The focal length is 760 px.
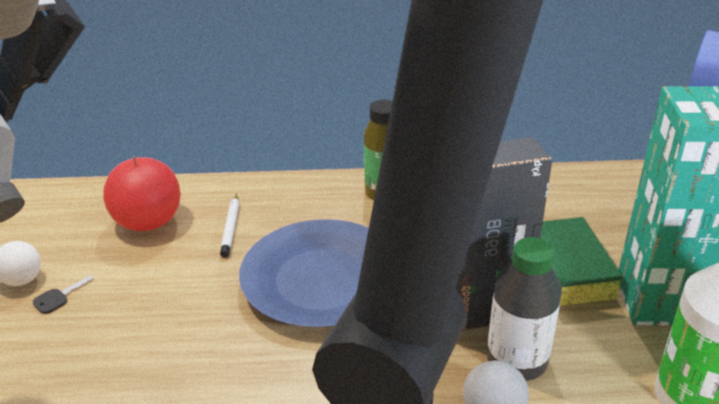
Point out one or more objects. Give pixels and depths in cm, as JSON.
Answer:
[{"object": "pen", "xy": [229, 227], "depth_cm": 79.5}, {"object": "key", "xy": [56, 297], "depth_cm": 72.1}, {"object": "bottle", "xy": [526, 309], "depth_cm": 58.7}, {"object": "ball", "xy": [18, 263], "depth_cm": 71.6}]

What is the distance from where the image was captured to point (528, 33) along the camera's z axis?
29.8 centimetres

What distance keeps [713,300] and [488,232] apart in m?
0.172

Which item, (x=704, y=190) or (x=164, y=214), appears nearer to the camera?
(x=704, y=190)

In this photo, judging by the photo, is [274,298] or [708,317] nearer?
[708,317]

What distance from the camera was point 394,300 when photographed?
1.258ft

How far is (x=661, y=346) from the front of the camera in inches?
26.08

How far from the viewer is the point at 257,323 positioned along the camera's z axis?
694 millimetres

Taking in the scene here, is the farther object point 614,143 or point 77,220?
point 614,143

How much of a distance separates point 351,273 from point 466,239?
382mm

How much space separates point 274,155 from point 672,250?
85.12 inches

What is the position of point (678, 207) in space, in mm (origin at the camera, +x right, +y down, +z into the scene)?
(253, 4, 606)

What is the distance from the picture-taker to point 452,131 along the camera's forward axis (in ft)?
1.038

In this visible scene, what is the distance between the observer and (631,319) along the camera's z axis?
68.6 cm

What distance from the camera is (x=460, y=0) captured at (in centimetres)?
28.2

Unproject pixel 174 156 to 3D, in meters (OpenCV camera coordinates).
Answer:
(-0.656, -0.161, 2.713)

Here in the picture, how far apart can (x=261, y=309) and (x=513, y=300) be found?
0.749 feet

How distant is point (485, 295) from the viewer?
26.05 inches
